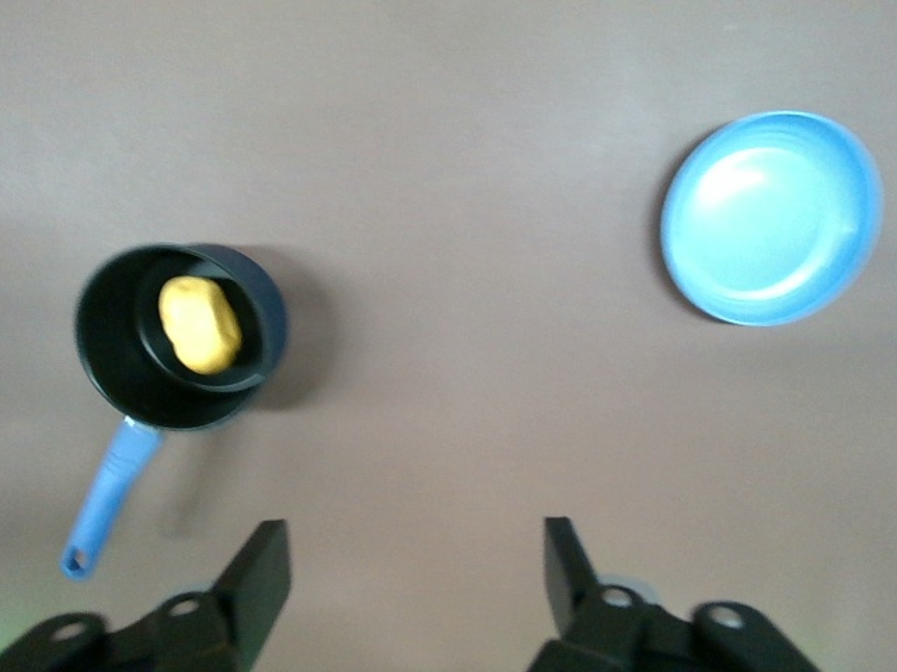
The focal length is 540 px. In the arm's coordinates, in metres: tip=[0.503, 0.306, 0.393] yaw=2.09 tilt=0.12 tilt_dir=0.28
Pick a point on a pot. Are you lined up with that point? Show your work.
Pot: pixel (96, 289)
Spot straight below the gripper: (448, 306)
Gap right in the image ≈ -0.303 m
Gap up in the image ≈ 0.032 m
Image right, in the arm's axes = (cos(yaw), sin(yaw)) = (cos(2.09), sin(2.09)) = (-0.496, 0.868)
Image up, in the arm's axes = (-sin(yaw), cos(yaw)) = (-0.868, -0.496)
Move = gap right × image right + gap up × image up = -0.303 × (-0.496, 0.868) + 0.032 × (-0.868, -0.496) = (0.123, -0.279) m
Goal = tip + move = (0.503, 0.306) + (0.123, -0.279) = (0.626, 0.027) m
Distance to move = √(0.123² + (-0.279)²) = 0.305 m
Lined up (within 0.02 m)? 0.305 ≥ 0.02, so no
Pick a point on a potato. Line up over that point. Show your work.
Potato: pixel (201, 326)
Spot straight below the gripper: (448, 306)
Gap right in the image ≈ -0.228 m
Gap up in the image ≈ -0.008 m
Image right, in the arm's axes = (cos(yaw), sin(yaw)) = (cos(2.09), sin(2.09)) = (-0.496, 0.868)
Image up, in the arm's axes = (-sin(yaw), cos(yaw)) = (-0.868, -0.496)
Move = gap right × image right + gap up × image up = -0.228 × (-0.496, 0.868) + (-0.008) × (-0.868, -0.496) = (0.120, -0.194) m
Goal = tip + move = (0.503, 0.306) + (0.120, -0.194) = (0.623, 0.112) m
Distance to move = √(0.120² + (-0.194)²) = 0.228 m
Lined up already (within 0.02 m)? 0.228 ≥ 0.02, so no
